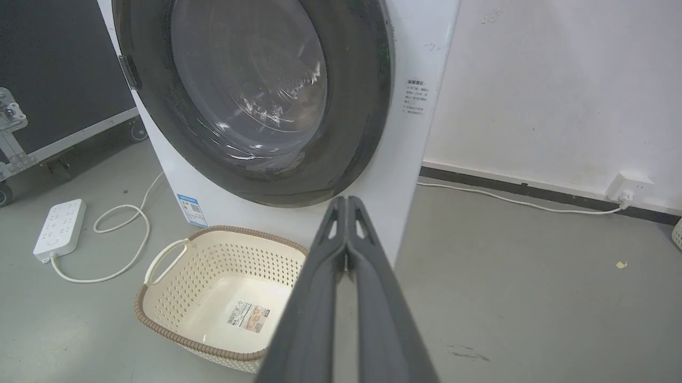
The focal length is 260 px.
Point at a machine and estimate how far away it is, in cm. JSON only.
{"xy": [285, 86], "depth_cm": 45.8}
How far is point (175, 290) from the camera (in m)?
0.541
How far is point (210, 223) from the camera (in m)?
0.730
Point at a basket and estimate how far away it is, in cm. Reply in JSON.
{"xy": [211, 304], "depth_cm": 60.3}
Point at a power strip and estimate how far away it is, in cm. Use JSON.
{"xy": [57, 240], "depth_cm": 71.4}
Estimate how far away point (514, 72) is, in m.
0.746
